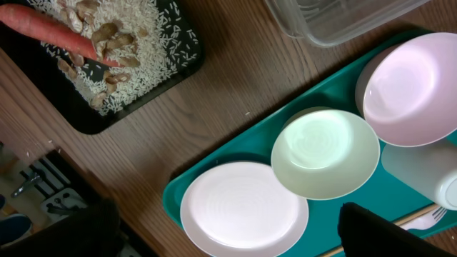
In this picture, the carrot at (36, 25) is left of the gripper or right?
left
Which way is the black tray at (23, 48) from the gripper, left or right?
left
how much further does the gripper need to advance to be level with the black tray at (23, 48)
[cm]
21.4
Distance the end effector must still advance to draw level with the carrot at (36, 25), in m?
0.203
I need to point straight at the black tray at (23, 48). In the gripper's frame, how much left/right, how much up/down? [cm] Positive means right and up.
[-24.4, 3.8]
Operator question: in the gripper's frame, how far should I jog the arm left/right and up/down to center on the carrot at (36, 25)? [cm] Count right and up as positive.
[-21.1, 6.4]
